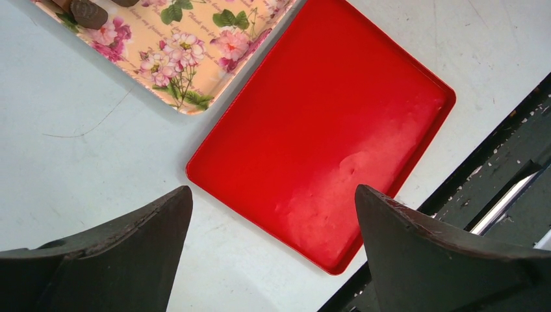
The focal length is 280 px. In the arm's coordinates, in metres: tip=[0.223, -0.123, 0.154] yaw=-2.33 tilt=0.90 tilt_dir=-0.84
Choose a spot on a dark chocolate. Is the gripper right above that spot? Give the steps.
Dark chocolate: at (90, 15)
Where the gripper would land: (260, 174)
Gap right in the image ≈ -0.159 m
Gap up in the image ≈ 0.151 m
Image right, in the arm's axes = (cos(yaw), sin(yaw)) = (cos(-2.33), sin(-2.33)) = (-0.688, -0.725)
Image up, in the arm's axes = (-sin(yaw), cos(yaw)) = (0.725, -0.688)
Move = gap right × image right + gap up × image up = -0.159 × (-0.688, -0.725) + 0.151 × (0.725, -0.688) = (0.219, 0.011) m
Goal = tip + move = (0.223, -0.123) + (0.219, 0.011) = (0.442, -0.112) m
Distance to move = √(0.219² + 0.011²) = 0.219 m
Lined up (within 0.02 m)? 0.219 ≥ 0.02, so no
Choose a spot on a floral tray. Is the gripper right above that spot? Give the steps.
Floral tray: at (180, 43)
Where the gripper would land: (260, 174)
Gap right in the image ≈ -0.080 m
Gap up in the image ≈ 0.134 m
Image right, in the arm's axes = (cos(yaw), sin(yaw)) = (cos(-2.33), sin(-2.33)) = (-0.688, -0.725)
Image up, in the arm's axes = (-sin(yaw), cos(yaw)) = (0.725, -0.688)
Move = gap right × image right + gap up × image up = -0.080 × (-0.688, -0.725) + 0.134 × (0.725, -0.688) = (0.152, -0.034) m
Goal = tip + move = (0.223, -0.123) + (0.152, -0.034) = (0.375, -0.157) m
Distance to move = √(0.152² + (-0.034)²) = 0.156 m
Lined up (within 0.02 m)? 0.156 ≥ 0.02, so no
